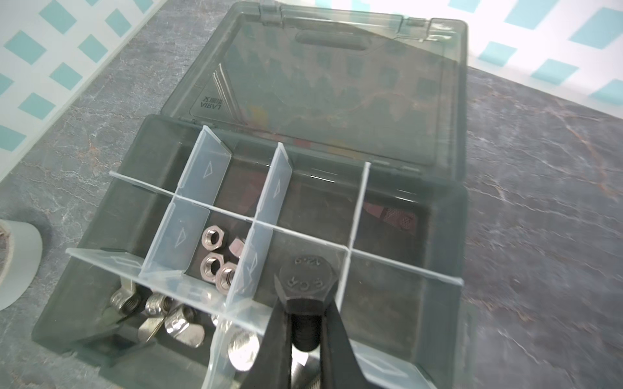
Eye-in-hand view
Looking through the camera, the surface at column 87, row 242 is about 189 mm away.
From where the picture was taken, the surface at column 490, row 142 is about 219 mm away.
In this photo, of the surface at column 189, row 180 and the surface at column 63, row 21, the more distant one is the surface at column 63, row 21.
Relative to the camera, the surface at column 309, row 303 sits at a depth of 75 mm.
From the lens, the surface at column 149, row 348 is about 191 mm away.
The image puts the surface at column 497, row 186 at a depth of 206 mm.
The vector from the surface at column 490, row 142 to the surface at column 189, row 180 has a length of 291 mm.
